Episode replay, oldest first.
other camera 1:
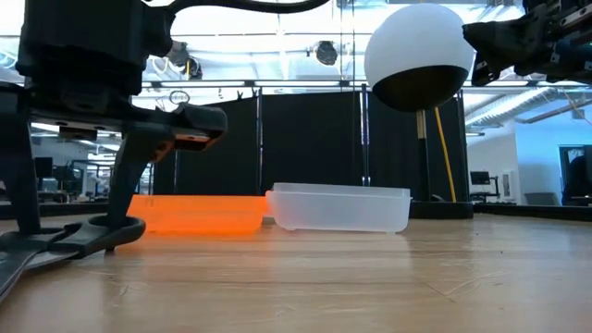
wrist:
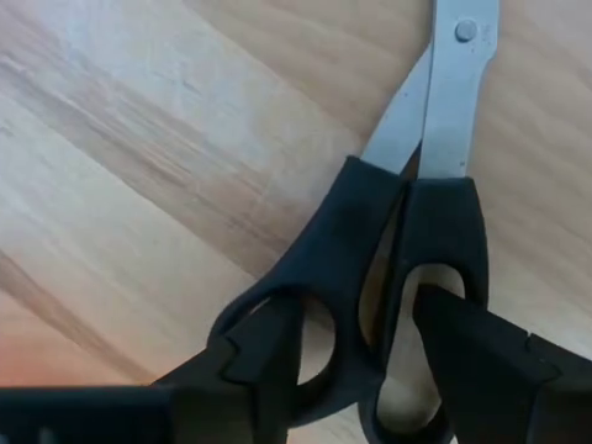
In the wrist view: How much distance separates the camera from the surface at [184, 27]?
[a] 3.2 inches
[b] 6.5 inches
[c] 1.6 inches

a

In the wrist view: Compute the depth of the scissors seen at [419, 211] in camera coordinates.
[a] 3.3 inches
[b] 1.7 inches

a

